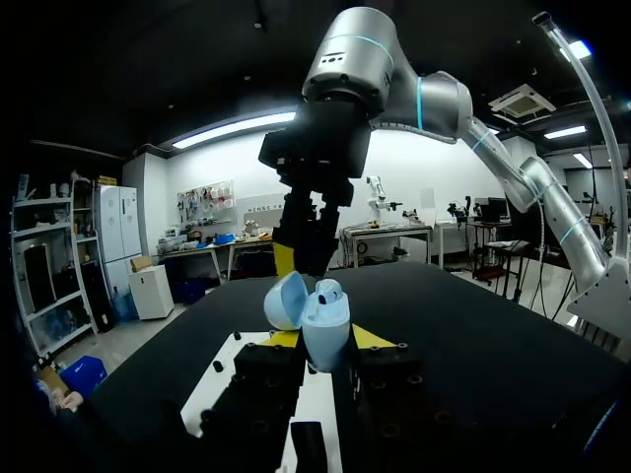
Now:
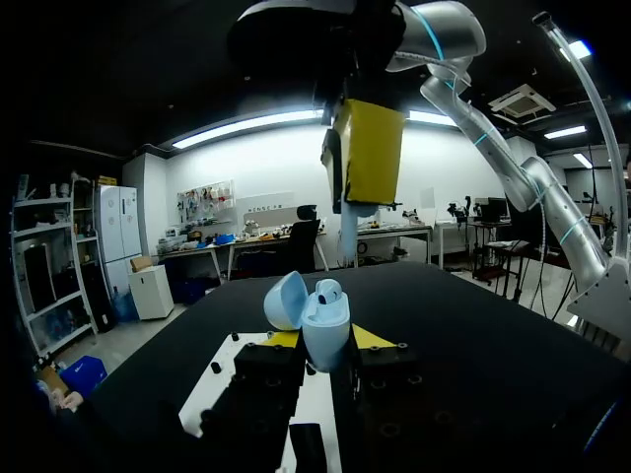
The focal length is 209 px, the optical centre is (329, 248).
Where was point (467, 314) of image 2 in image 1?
[467, 314]
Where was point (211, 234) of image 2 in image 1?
[211, 234]
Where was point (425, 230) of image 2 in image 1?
[425, 230]
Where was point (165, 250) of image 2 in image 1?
[165, 250]
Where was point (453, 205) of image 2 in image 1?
[452, 205]
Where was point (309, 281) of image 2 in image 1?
[309, 281]
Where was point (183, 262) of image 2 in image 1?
[183, 262]
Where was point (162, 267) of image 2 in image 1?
[162, 267]
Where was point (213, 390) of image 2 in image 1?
[213, 390]
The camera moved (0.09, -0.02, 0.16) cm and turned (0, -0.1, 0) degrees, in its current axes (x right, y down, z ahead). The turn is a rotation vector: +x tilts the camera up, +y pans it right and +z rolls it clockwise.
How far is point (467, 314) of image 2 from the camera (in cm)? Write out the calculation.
Same point in image 1: (467, 314)
Lens distortion: too large to triangulate
Depth by eye ~ 28.9 cm
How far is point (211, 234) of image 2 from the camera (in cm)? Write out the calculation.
Same point in image 1: (211, 234)
Lens distortion: too large to triangulate
Depth by eye ~ 297.0 cm
